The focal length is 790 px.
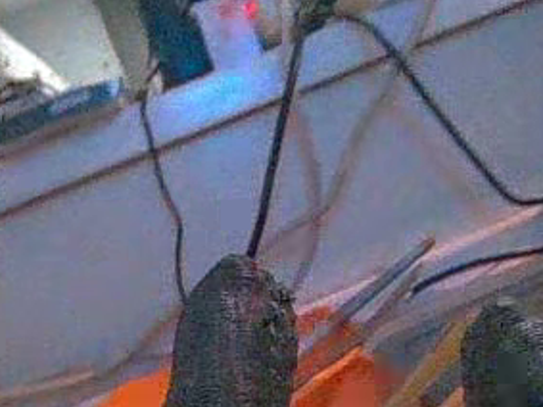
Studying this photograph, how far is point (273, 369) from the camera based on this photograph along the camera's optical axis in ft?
0.279

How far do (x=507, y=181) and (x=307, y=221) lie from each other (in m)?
0.171

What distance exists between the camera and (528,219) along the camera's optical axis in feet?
2.094

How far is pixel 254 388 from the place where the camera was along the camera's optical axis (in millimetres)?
78

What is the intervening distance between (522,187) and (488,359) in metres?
0.584

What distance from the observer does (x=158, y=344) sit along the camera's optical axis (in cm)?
61.0

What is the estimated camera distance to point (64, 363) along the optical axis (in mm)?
611

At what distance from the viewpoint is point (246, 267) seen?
0.333 ft

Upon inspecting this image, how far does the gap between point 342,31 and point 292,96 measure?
0.077m

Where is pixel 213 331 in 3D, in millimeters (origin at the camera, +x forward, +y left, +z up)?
(86, 6, -15)

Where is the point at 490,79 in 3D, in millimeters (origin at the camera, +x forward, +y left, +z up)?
(636, -178, 99)

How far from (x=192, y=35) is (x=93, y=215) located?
178mm

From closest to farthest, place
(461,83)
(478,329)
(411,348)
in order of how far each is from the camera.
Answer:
(478,329) < (411,348) < (461,83)

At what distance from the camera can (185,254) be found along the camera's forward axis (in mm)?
611

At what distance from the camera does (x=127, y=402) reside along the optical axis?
1.590ft

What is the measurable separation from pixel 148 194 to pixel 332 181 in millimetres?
144

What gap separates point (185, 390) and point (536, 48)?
62.3cm

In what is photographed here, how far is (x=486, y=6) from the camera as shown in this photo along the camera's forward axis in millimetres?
627

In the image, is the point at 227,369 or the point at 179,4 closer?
the point at 227,369

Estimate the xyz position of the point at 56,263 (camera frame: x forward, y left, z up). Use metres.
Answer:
(0.609, 0.165, -0.049)

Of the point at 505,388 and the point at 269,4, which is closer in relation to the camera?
the point at 505,388

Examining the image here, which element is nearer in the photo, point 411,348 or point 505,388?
point 505,388

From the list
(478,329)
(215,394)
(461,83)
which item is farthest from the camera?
(461,83)
